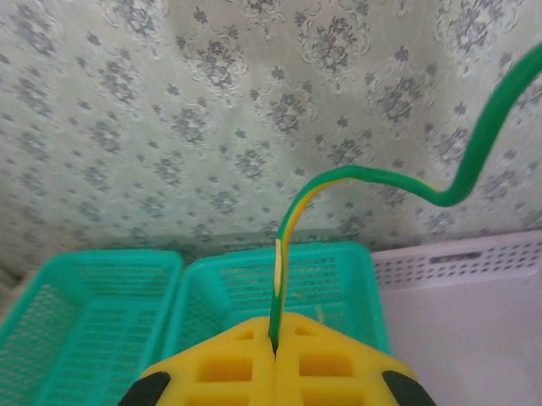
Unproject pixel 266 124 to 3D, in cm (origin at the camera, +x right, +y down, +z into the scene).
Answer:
(-0.5, -8.8, 38.5)

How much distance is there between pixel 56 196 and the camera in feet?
1.742

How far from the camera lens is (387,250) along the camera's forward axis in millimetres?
469

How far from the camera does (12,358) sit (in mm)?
494

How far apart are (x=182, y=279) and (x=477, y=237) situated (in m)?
0.403

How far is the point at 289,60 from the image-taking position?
329 mm

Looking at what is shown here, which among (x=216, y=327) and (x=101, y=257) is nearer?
(x=216, y=327)

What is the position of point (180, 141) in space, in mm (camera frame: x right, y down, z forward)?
(-110, -75, 419)

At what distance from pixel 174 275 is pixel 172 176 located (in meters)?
0.143

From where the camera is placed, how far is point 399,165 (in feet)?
1.312

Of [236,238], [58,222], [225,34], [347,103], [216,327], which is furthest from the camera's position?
[58,222]

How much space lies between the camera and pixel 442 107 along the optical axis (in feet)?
1.123

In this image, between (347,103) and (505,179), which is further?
(505,179)

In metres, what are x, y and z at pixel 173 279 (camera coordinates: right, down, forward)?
(-0.138, 0.108, 0.486)

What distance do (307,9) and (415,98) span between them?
136 millimetres

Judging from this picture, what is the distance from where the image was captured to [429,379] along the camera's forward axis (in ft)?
1.371

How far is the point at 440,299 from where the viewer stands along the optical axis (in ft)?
1.585

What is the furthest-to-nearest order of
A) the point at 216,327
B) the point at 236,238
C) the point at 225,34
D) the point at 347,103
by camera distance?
the point at 236,238, the point at 216,327, the point at 347,103, the point at 225,34

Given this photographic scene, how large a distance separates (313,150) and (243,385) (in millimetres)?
359

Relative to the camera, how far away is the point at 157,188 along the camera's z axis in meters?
0.486

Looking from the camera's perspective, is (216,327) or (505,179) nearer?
(505,179)

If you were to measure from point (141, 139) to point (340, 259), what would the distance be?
29.9 centimetres

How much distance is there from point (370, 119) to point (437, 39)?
93 millimetres
